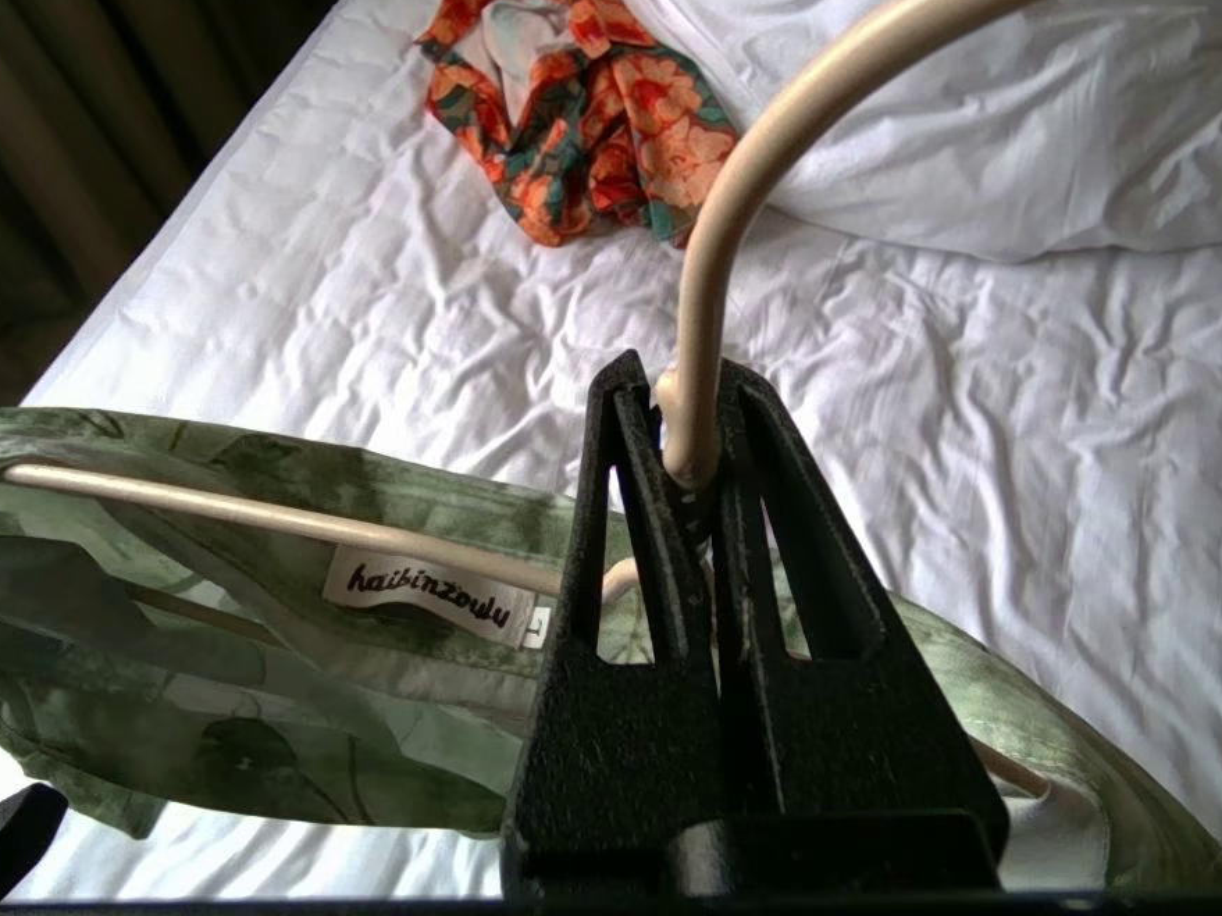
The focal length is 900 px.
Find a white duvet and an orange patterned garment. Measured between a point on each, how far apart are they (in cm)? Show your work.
White duvet: pixel (1061, 406), depth ≈ 81.8 cm
Orange patterned garment: pixel (579, 107), depth ≈ 87.3 cm
Gap across the image ≈ 53.3 cm
Depth gap = 87.3 - 81.8 = 5.5 cm
Straight-line distance = √(gap across the image² + depth gap²) = √(53.3² + 5.5²) = 53.6 cm
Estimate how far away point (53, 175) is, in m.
1.429
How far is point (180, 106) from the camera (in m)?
1.630
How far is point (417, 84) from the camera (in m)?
1.033
